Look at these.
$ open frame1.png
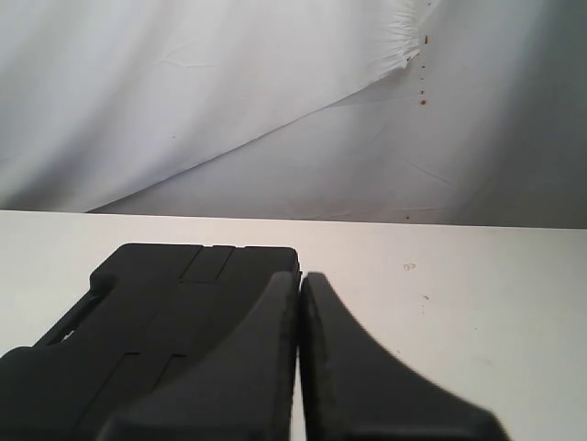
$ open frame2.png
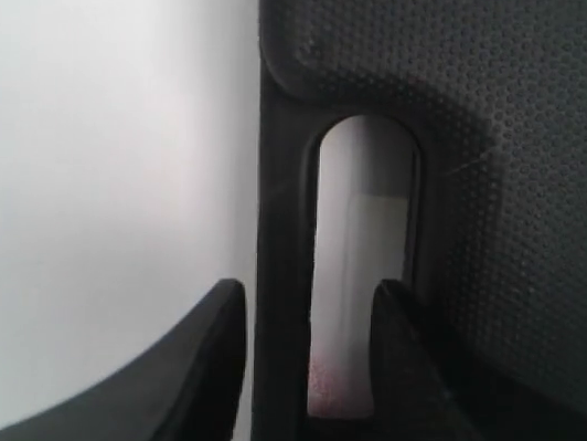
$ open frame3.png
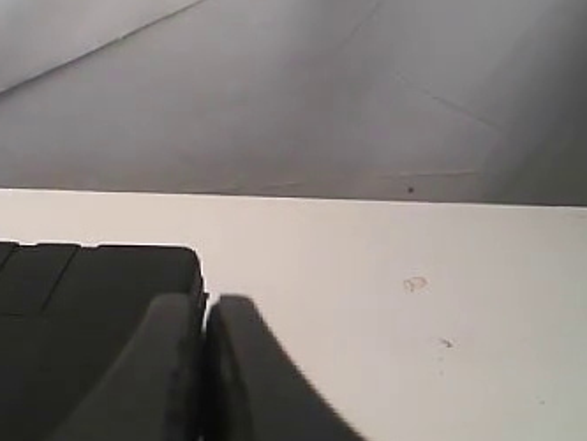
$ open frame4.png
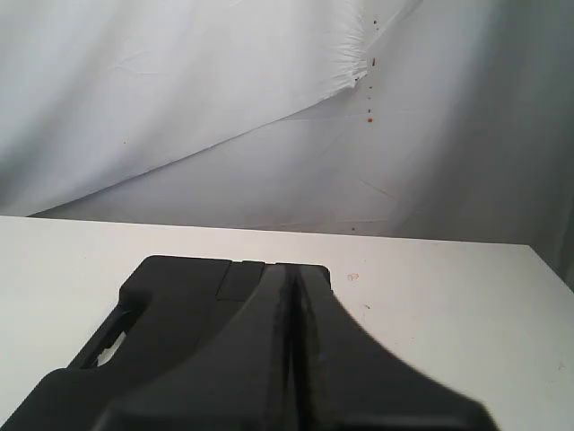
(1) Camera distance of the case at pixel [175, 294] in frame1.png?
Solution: Somewhere near 439 mm.
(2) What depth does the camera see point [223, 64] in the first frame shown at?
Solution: 877 mm, roughly.
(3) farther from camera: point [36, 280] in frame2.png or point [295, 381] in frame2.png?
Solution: Point [36, 280] in frame2.png is further away.
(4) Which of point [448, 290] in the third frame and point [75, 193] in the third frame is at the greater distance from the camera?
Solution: Point [75, 193] in the third frame lies farther out.
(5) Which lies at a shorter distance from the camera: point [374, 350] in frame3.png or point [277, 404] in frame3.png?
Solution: The nearer one is point [277, 404] in frame3.png.
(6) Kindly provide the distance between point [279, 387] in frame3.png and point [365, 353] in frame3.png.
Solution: Just about 438 mm.
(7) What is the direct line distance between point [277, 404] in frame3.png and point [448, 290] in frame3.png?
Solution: ~515 mm
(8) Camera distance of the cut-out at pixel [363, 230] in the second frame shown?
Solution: Roughly 166 mm.
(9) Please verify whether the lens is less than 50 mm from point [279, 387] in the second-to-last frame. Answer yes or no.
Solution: no
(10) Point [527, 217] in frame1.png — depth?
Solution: 951 mm.
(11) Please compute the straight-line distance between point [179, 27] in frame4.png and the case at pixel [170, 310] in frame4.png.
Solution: Just about 606 mm.
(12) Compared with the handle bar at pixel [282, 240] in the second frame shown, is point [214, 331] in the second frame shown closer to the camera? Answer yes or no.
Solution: yes
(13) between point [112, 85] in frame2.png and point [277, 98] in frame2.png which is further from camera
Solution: That would be point [112, 85] in frame2.png.
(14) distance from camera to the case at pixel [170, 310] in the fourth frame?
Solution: I'd say 416 mm.
